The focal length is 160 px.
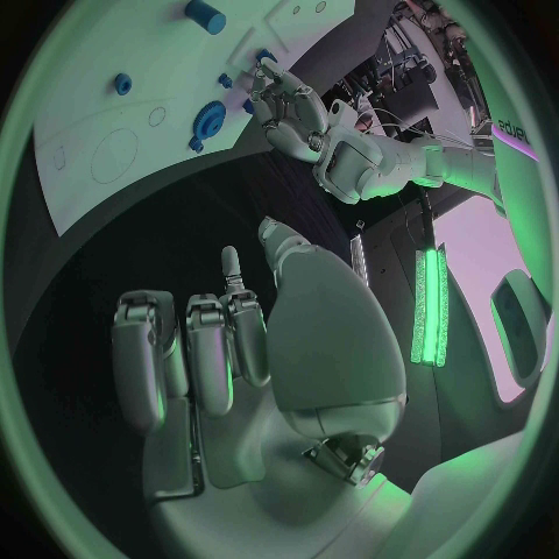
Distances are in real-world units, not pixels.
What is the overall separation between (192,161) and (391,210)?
3002mm

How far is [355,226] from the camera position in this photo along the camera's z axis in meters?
2.570

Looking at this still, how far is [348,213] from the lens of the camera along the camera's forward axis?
2516mm

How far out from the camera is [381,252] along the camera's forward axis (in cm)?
193.6

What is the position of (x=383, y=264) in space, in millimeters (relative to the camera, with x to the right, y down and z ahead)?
(1435, -153, 1781)

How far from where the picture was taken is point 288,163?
1.622 m

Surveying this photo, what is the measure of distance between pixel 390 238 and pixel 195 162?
251.4cm

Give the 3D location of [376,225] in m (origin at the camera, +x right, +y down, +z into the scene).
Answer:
(1.778, -0.758, 2.351)

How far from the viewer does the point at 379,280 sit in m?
1.718

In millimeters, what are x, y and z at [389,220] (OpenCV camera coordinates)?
(1907, -785, 2141)

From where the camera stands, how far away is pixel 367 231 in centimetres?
247.8

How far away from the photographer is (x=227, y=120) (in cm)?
24.0

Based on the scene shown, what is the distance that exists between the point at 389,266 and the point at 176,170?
86.23 inches

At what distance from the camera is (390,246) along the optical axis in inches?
72.58

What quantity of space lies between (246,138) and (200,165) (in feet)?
0.562

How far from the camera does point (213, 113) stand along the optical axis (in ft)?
0.591
